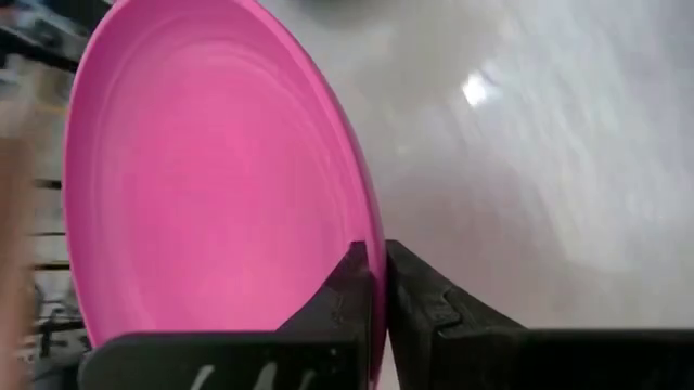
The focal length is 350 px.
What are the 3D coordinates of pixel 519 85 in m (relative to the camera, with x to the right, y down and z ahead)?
(0.082, -0.055, 0.168)

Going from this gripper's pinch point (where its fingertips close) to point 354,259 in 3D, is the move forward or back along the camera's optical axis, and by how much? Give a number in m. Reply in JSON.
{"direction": "back", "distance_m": 0.021}

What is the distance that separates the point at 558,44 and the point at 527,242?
0.300 ft

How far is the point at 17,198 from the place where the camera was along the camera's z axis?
19.4cm

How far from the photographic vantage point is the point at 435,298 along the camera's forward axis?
68mm

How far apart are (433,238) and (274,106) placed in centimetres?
10.8

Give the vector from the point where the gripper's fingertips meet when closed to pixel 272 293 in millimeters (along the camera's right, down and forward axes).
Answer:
(-41, 19, 32)

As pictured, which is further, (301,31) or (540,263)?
(301,31)

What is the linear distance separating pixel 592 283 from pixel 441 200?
75 millimetres

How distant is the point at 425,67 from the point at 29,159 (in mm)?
239

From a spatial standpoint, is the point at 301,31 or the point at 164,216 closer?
the point at 164,216

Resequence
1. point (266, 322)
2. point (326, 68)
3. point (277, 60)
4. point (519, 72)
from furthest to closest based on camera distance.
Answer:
point (326, 68) > point (519, 72) > point (266, 322) > point (277, 60)

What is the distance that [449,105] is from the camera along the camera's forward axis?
0.626 feet

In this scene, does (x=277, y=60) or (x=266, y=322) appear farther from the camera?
(x=266, y=322)

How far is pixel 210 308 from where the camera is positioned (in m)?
0.16

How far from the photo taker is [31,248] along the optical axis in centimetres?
19.3

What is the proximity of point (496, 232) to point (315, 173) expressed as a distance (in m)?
0.10

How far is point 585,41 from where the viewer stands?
15.2 centimetres

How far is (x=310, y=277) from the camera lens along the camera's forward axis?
0.426 ft

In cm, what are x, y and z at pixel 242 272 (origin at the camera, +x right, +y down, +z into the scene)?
(-4.6, 3.2, 15.0)

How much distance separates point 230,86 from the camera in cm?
13.6

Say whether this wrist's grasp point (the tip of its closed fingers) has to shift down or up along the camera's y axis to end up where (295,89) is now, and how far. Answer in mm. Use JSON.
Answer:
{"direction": "up", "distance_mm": 56}

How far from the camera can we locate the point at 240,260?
150 mm

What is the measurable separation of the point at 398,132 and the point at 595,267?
0.12 metres

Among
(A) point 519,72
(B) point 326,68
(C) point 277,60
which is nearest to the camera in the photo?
(C) point 277,60

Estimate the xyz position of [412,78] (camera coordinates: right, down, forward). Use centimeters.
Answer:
(3.7, -7.2, 20.9)

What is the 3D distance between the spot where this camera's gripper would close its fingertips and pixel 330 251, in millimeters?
22
